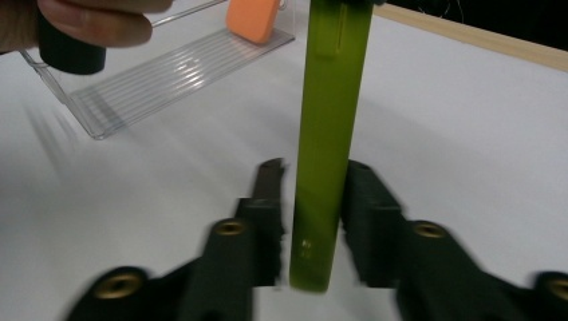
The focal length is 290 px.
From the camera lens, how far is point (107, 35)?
140mm

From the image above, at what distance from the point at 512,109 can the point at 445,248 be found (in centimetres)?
25.6

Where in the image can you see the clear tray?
(166,80)

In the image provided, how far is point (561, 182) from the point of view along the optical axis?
196mm

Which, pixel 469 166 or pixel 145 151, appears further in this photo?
pixel 145 151

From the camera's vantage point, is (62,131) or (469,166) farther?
(62,131)

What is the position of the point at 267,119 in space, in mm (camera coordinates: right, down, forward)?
(-15, -36, 260)

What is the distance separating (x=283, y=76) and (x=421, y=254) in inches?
10.56

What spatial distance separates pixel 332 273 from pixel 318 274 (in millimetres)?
77

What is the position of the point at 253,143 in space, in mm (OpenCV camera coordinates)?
(-25, -14, 241)

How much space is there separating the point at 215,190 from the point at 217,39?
0.799 ft

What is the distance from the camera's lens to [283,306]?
0.155 m

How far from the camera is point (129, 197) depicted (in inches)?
8.34

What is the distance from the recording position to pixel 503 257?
165mm

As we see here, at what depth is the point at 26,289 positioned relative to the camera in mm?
172

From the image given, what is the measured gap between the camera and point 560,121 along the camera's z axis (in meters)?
0.236

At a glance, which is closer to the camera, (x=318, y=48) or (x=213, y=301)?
(x=213, y=301)

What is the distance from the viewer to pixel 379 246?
72 millimetres
